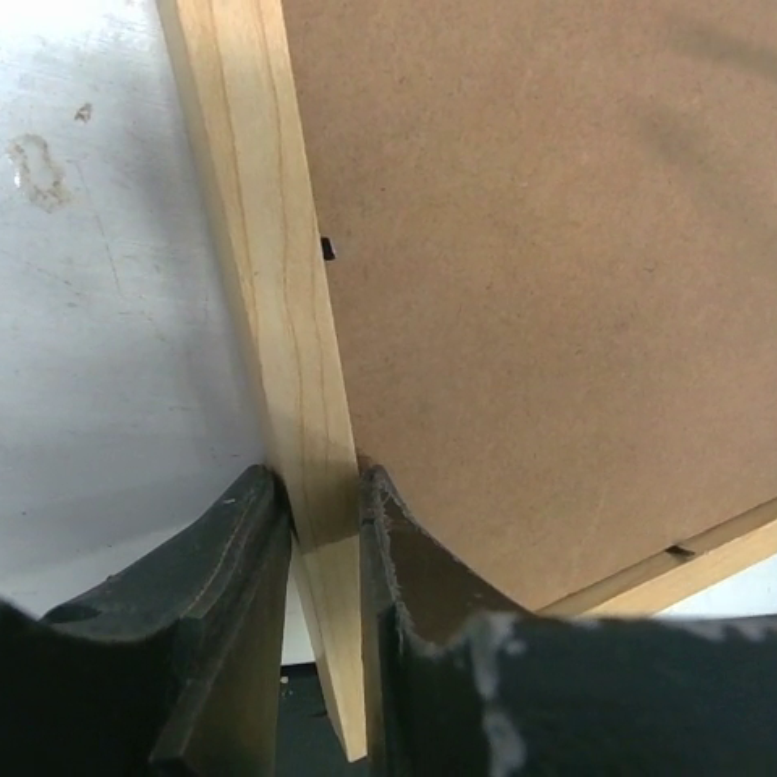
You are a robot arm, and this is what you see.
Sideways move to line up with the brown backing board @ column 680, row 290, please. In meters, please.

It's 0.088 meters to the right.

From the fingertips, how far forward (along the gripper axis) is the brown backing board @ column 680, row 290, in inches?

Approximately 1.9 inches.

